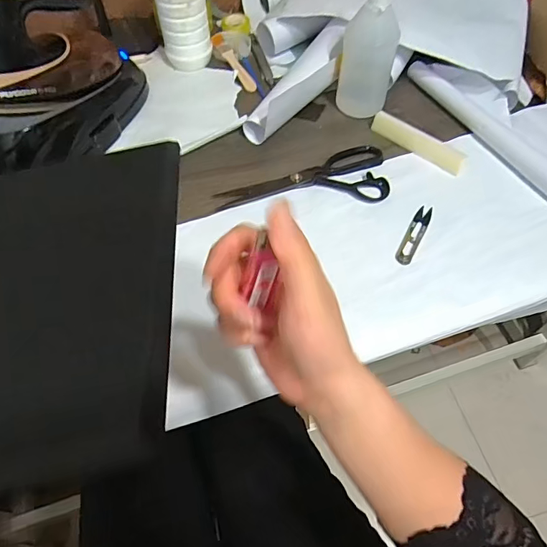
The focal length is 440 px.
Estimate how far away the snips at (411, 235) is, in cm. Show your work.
Edge pixels: (430, 207), (401, 265)
True size parallel to the image plane ≈ 8.4 cm
Size in the image = √((430 - 401)² + (265 - 207)²) = 65 px
Depth = focal length × true size / size in the image = 440 × 8.4 / 65 = 56.9 cm
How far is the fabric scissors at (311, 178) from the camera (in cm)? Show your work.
Edge pixels: (214, 195), (389, 186)
True size parallel to the image plane ≈ 24.3 cm
Size in the image = √((389 - 214)² + (195 - 186)²) = 175 px
Depth = focal length × true size / size in the image = 440 × 24.3 / 175 = 61.1 cm
